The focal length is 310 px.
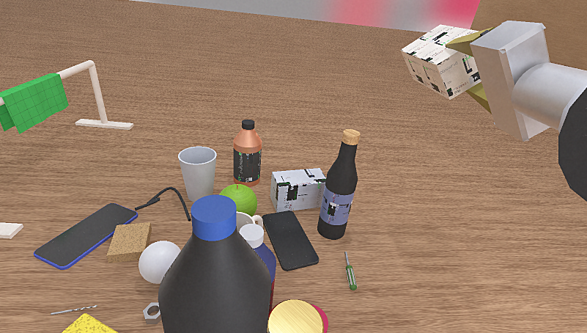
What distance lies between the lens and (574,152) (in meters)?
0.232

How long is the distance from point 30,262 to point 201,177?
0.309 m

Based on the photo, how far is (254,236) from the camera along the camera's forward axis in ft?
1.221

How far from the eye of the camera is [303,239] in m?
0.615

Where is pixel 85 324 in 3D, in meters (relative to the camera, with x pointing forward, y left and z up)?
(0.417, 0.280, -0.212)

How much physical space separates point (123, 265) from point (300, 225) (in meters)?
0.331

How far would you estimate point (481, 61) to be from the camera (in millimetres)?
346

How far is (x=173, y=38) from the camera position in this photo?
2.249m

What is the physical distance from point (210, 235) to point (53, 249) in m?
0.501

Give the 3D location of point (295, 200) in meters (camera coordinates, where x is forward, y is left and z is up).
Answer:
(0.687, -0.005, -0.077)

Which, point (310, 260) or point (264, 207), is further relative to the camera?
point (264, 207)

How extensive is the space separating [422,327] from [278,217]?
1.085 ft

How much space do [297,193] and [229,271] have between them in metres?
0.466

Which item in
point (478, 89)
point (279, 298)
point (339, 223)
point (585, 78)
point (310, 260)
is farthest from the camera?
point (339, 223)

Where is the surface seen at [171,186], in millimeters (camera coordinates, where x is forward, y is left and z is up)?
(733, 292, -48)

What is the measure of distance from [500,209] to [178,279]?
844 millimetres

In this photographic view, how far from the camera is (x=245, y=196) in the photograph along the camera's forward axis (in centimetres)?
61.3

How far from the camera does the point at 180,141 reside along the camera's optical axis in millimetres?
925

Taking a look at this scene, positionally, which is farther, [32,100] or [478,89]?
[32,100]

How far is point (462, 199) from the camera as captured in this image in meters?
0.808

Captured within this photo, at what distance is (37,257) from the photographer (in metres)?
0.523

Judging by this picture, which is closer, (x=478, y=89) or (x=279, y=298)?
(x=478, y=89)

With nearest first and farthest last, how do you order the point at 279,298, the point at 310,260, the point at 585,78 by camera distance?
the point at 585,78
the point at 279,298
the point at 310,260
